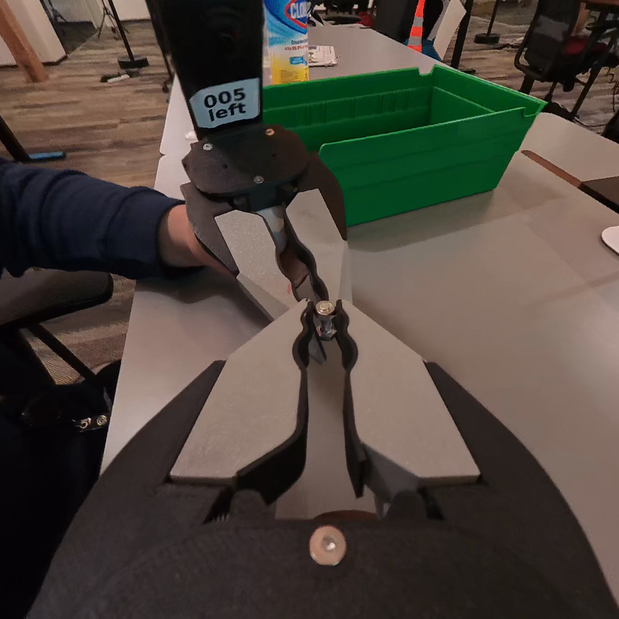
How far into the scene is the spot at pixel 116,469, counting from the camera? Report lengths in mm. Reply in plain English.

It's roughly 65 mm from the lens.

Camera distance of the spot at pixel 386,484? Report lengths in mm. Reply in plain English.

65 mm or so.

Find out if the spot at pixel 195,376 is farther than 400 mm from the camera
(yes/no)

no

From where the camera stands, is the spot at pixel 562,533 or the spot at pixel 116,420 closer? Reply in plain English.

The spot at pixel 562,533, by the look of it.

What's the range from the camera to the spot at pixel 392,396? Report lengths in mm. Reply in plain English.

Somewhere near 80 mm.

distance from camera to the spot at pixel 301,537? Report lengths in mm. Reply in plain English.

48 mm, roughly.

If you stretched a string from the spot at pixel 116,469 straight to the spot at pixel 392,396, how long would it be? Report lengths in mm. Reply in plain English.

~65 mm

